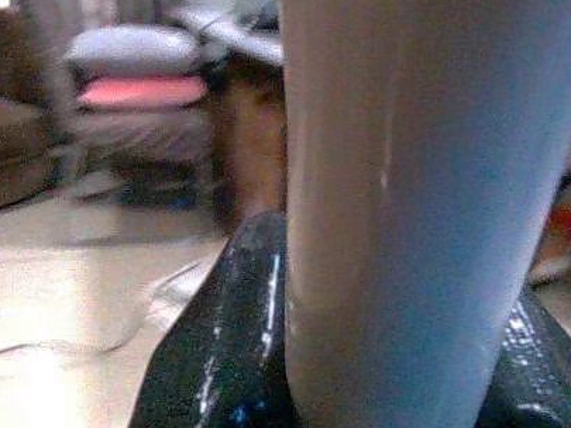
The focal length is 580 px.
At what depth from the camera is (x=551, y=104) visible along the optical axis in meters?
0.053

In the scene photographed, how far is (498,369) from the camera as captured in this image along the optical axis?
0.061 meters

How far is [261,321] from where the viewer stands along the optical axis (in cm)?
6.4

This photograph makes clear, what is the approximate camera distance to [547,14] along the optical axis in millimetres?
48

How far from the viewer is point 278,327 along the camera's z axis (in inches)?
2.48

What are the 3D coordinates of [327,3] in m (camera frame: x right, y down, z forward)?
(0.004, -0.020, 0.054)

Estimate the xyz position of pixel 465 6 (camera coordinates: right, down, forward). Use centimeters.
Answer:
(1.6, -1.8, 4.8)

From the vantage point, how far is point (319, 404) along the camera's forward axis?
5.9 centimetres

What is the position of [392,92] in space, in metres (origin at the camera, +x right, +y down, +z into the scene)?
(0.010, -0.012, 0.054)

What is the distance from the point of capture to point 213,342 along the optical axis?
6.2cm

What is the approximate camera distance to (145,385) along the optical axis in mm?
63

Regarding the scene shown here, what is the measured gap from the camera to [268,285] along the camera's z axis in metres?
0.068
